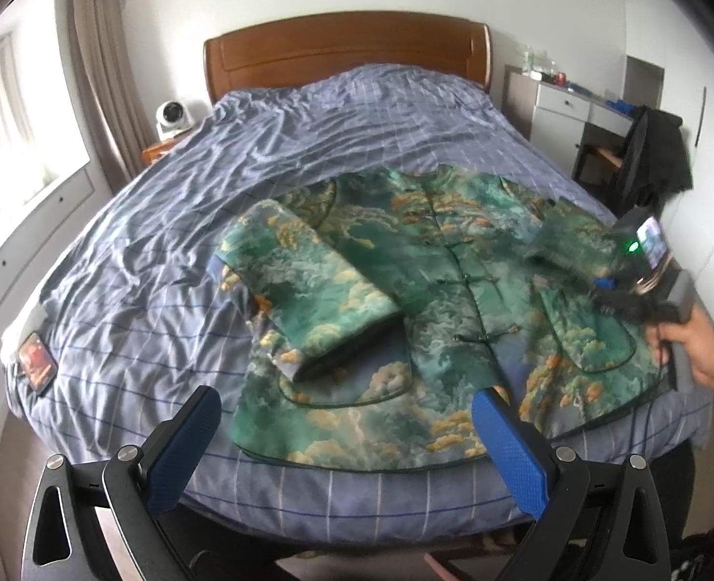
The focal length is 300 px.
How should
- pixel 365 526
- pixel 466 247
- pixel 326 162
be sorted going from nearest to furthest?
pixel 365 526, pixel 466 247, pixel 326 162

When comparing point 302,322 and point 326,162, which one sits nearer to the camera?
point 302,322

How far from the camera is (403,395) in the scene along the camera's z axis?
0.285 meters

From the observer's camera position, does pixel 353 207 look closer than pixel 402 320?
No

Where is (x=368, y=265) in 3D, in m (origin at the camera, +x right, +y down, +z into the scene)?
(0.017, -0.035, 0.427)

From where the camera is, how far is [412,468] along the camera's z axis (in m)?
0.244

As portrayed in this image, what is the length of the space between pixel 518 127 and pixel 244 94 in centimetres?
169.8

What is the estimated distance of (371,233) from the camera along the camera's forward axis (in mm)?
488

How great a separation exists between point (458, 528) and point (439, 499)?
0.166ft

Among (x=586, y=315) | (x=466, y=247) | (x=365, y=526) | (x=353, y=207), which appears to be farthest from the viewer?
(x=353, y=207)

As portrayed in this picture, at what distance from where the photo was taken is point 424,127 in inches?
39.32

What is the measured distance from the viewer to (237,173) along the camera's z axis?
2.440 feet

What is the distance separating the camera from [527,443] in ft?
0.236

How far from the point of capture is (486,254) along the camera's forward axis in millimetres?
435

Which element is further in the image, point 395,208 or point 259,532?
point 395,208

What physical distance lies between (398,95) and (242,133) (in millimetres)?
775

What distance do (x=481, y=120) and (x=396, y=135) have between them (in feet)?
1.745

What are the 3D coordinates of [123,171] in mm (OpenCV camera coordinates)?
(-1742, -928, 1632)

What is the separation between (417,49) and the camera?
4.577ft

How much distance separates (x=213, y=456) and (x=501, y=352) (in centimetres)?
33.7

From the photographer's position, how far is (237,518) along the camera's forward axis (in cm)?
23.8

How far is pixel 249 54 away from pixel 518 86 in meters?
1.743

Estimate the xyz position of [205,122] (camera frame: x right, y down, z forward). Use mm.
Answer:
(-759, -870, 1225)
